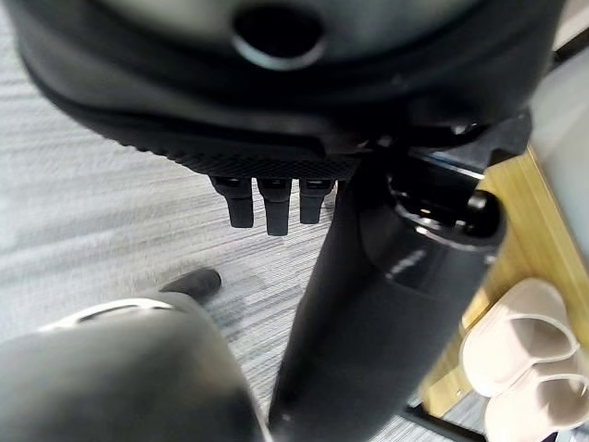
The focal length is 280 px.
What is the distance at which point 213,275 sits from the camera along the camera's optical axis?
1.883 ft

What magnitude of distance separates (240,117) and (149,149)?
2.8 cm

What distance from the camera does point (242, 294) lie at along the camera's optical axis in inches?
23.41

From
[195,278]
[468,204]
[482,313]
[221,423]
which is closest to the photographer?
[468,204]

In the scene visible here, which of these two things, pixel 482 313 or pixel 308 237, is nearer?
pixel 482 313

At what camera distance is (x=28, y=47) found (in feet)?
0.17

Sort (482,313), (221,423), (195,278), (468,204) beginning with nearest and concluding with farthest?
(468,204) < (221,423) < (482,313) < (195,278)

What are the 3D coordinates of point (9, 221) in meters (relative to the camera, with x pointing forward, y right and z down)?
(0.511, -0.501, 0.002)

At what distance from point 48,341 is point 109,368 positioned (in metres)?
0.04

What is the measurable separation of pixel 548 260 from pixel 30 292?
86.4cm

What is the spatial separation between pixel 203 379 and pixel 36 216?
60.2 centimetres

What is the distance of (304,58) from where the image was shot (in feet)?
0.16

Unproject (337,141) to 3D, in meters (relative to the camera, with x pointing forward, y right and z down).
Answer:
(0.062, 0.009, -0.017)

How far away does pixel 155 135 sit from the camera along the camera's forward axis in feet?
0.21

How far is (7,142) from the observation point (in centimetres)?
52.9

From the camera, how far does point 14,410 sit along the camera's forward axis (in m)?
0.06

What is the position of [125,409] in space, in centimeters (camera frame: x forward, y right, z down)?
(7.2, -4.4, 4.9)

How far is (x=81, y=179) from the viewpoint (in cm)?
55.2

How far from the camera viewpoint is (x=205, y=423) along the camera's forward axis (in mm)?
92

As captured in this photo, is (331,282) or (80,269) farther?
(80,269)

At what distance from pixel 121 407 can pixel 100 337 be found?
0.07 m

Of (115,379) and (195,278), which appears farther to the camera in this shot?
(195,278)

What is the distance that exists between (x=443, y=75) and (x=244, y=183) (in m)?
0.08
